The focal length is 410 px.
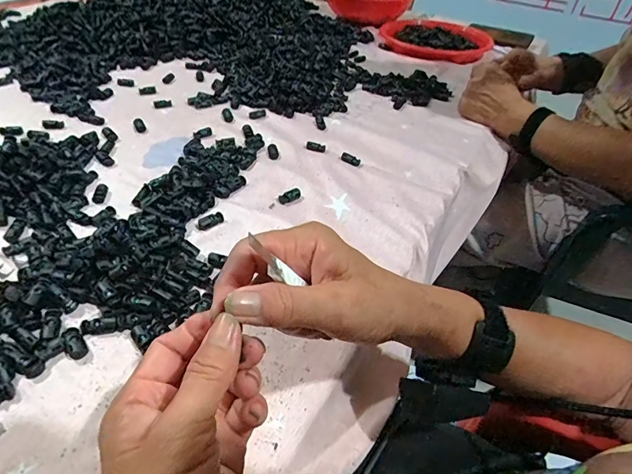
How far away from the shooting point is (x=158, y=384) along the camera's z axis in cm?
20.9

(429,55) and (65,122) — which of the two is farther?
(429,55)

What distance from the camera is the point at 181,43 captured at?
78.2cm

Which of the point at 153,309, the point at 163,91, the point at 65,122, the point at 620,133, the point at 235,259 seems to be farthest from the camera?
the point at 163,91

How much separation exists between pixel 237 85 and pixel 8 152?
0.348m

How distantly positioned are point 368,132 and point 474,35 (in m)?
0.479

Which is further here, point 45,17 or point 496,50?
point 496,50

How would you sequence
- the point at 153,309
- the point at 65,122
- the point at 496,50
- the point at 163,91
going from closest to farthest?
1. the point at 153,309
2. the point at 65,122
3. the point at 163,91
4. the point at 496,50

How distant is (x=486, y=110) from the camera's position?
63.5cm

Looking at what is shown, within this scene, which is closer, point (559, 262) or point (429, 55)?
point (559, 262)

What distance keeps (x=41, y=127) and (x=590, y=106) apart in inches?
31.76

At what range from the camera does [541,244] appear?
0.617 metres

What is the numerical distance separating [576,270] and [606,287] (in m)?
0.053

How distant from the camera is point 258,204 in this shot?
473 millimetres

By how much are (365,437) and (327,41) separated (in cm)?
74.9

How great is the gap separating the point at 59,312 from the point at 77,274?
3.5 cm

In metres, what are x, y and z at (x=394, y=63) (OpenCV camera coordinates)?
(0.158, -0.348, 0.815)

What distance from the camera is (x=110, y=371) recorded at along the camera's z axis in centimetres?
31.8

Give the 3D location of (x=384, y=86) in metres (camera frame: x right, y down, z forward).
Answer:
(0.119, -0.264, 0.712)

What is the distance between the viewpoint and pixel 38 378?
1.015 feet

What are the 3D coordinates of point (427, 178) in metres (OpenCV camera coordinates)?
(0.146, -0.076, 0.534)

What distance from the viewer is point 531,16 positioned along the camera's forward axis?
6.169 ft

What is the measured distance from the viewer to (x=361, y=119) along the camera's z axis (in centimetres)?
64.5
